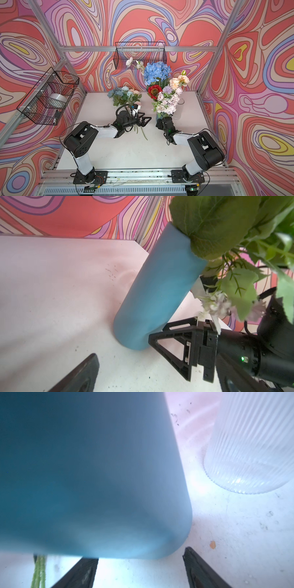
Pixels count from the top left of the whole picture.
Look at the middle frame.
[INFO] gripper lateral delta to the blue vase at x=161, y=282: Right 0.3 inches
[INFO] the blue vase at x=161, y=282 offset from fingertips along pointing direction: 3.8 inches
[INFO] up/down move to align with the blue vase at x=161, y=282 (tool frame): Up 0.8 inches
